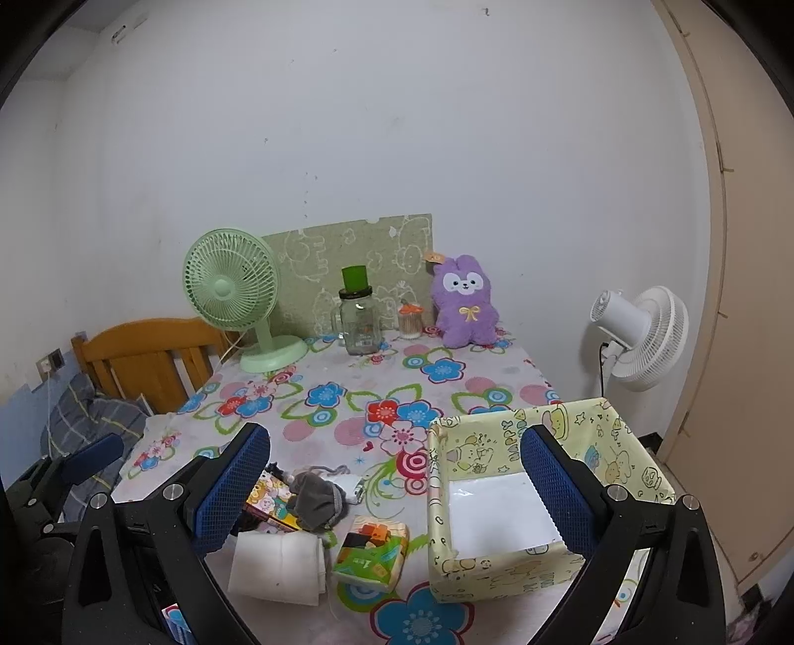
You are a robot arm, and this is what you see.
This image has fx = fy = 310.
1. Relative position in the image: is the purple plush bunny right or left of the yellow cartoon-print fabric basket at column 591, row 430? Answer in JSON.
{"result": "left"}
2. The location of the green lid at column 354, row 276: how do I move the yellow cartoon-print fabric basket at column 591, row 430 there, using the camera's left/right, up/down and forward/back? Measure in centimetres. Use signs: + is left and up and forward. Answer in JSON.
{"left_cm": 30.2, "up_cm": 23.2, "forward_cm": 34.3}
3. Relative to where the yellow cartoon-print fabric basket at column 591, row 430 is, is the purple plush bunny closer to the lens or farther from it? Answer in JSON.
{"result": "farther"}
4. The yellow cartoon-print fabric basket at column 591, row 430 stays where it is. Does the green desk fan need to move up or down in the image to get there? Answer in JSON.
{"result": "down"}
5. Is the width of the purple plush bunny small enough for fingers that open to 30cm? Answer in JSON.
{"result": true}
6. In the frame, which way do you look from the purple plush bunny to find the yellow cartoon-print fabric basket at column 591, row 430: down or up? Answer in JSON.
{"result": "down"}
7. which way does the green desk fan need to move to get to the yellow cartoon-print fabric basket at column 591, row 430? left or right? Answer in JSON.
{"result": "right"}
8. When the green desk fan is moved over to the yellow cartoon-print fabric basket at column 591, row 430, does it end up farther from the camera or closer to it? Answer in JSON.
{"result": "closer"}
